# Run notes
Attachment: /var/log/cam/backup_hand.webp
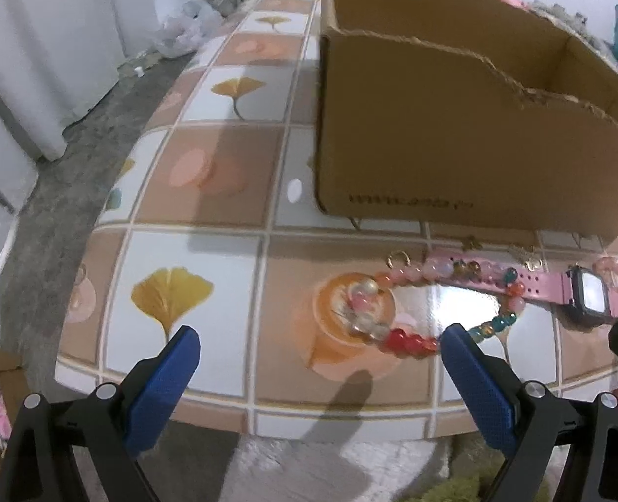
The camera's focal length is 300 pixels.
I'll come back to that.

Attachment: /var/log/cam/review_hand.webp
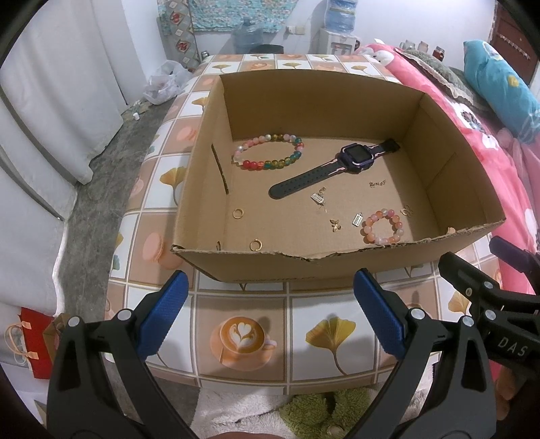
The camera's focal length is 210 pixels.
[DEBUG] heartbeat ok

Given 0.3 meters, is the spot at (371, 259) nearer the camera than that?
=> Yes.
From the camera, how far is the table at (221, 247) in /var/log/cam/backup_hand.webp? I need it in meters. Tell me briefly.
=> The table at (221, 247) in /var/log/cam/backup_hand.webp sits 0.175 meters from the camera.
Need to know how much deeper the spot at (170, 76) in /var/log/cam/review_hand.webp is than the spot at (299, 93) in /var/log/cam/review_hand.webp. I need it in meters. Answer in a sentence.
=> From the camera, the spot at (170, 76) in /var/log/cam/review_hand.webp is more distant than the spot at (299, 93) in /var/log/cam/review_hand.webp by 0.921 meters.
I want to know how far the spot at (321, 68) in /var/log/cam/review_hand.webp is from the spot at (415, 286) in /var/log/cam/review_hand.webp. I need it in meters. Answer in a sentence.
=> From the spot at (321, 68) in /var/log/cam/review_hand.webp to the spot at (415, 286) in /var/log/cam/review_hand.webp it is 0.547 meters.
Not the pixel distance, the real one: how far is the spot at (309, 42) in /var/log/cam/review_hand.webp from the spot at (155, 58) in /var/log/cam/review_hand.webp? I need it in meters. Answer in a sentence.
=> In the real scene, the spot at (309, 42) in /var/log/cam/review_hand.webp and the spot at (155, 58) in /var/log/cam/review_hand.webp are separated by 1.374 meters, point to point.
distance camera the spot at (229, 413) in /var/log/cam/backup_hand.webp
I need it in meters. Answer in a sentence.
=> Measured from the camera, the spot at (229, 413) in /var/log/cam/backup_hand.webp is 0.137 meters away.
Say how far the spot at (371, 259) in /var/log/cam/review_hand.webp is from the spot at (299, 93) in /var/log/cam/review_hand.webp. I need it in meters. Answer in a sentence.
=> The spot at (299, 93) in /var/log/cam/review_hand.webp lies at a distance from the spot at (371, 259) in /var/log/cam/review_hand.webp of about 0.221 meters.
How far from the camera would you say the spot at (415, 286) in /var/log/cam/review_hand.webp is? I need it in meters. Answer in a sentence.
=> The range from the camera to the spot at (415, 286) in /var/log/cam/review_hand.webp is 0.195 meters.
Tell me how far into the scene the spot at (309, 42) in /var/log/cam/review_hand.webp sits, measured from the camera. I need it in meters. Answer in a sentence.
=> The z-distance from the camera to the spot at (309, 42) in /var/log/cam/review_hand.webp is 1.416 meters.
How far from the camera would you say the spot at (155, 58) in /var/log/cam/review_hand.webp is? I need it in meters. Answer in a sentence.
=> The spot at (155, 58) in /var/log/cam/review_hand.webp lies at roughly 1.148 meters from the camera.
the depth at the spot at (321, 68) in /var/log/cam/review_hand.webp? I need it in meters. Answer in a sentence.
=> Along the camera's viewing axis, the spot at (321, 68) in /var/log/cam/review_hand.webp is 0.448 meters out.
